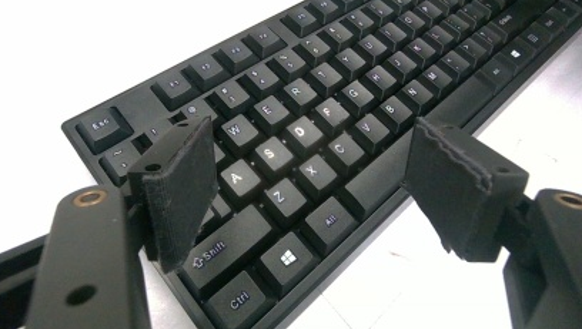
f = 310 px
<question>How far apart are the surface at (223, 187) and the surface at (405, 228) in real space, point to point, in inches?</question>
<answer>Approx. 3.5 in</answer>
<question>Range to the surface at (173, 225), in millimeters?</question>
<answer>Approx. 79 mm</answer>
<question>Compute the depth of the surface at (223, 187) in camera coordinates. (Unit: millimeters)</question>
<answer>Approx. 134 mm</answer>
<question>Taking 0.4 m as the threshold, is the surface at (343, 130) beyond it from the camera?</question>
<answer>No</answer>
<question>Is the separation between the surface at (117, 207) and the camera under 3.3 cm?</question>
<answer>No</answer>
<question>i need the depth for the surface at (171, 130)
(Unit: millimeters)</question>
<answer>Approx. 97 mm</answer>
